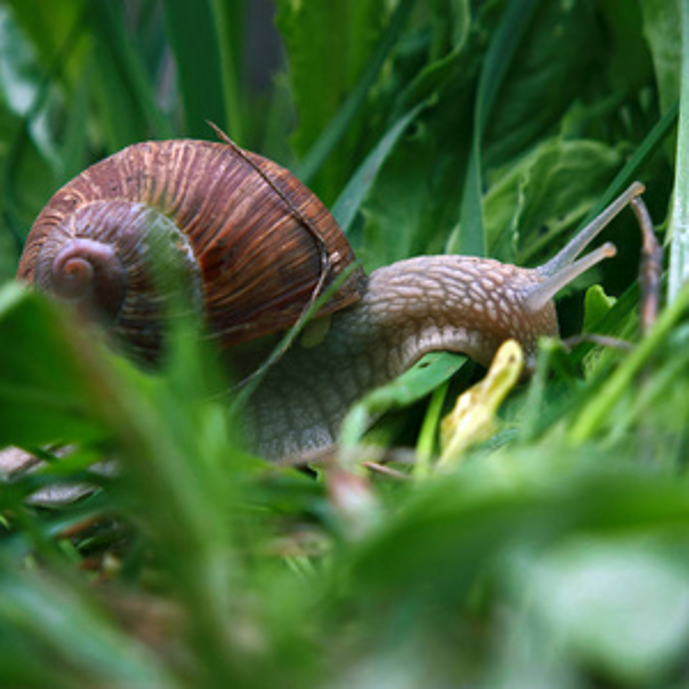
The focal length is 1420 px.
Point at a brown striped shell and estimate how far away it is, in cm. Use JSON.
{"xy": [194, 237], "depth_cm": 16.9}
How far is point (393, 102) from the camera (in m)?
0.20
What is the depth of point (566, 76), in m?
0.20
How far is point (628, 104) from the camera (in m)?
0.20
